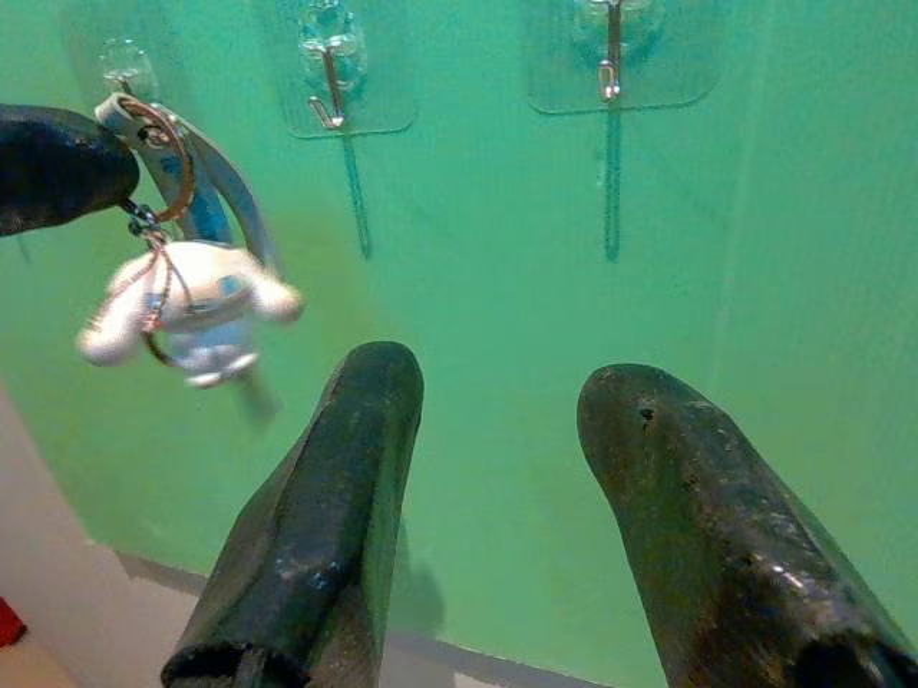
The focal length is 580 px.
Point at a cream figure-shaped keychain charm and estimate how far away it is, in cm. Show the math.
Location: (195, 290)
Edge pixels: (185, 374), (204, 139)
Apparent size = sqrt((204 - 185)^2 + (374 - 139)^2) = 236 px
True size: about 6.4 cm
Depth = focal length * true size / apparent size = 580 * 6.4 / 236 = 15.7 cm
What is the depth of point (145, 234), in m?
0.15
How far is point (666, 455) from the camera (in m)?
0.07
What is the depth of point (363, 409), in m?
0.07
